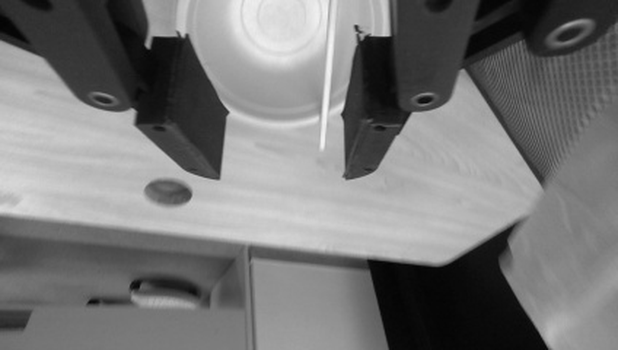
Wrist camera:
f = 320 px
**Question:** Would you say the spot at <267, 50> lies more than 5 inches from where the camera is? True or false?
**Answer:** True.

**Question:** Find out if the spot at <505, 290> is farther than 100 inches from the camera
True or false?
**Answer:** False.

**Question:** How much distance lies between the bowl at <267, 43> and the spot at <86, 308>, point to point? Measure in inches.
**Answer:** 53.4

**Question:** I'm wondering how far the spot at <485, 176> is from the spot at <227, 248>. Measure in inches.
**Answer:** 56.9

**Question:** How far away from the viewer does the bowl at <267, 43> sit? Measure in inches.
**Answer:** 9.6

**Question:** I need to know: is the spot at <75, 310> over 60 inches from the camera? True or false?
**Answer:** False.

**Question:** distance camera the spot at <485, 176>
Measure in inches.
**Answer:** 17.2

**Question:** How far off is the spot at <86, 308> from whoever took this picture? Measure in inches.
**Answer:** 45.9

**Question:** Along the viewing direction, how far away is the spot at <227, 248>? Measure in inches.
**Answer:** 65.3

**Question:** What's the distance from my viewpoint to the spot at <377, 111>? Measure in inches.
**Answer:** 2.8

